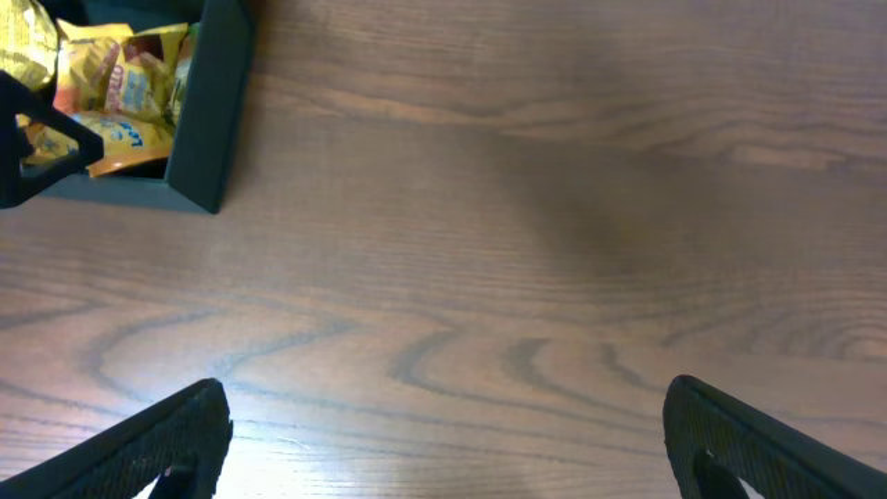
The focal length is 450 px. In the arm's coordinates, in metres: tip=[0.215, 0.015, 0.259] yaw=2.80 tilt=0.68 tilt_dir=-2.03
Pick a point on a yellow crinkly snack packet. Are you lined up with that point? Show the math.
Yellow crinkly snack packet: at (140, 88)
Spot straight below the gripper: (408, 374)
Error right in the image ≈ -0.214 m
Error up in the image ≈ 0.216 m
Image right, in the arm's axes = (cos(yaw), sin(yaw)) = (cos(2.80), sin(2.80)) = (-0.942, 0.335)
Image up, in the arm's axes = (-sin(yaw), cos(yaw)) = (-0.335, -0.942)
Move = error right × image right + error up × image up = -0.214 × (-0.942, 0.335) + 0.216 × (-0.335, -0.942) = (0.129, -0.275) m
New position = tip + move = (0.215, 0.015) + (0.129, -0.275) = (0.344, -0.260) m
Distance to move = √(0.129² + (-0.275)²) = 0.304 m
Lined up (within 0.02 m)? 0.304 ≥ 0.02, so no
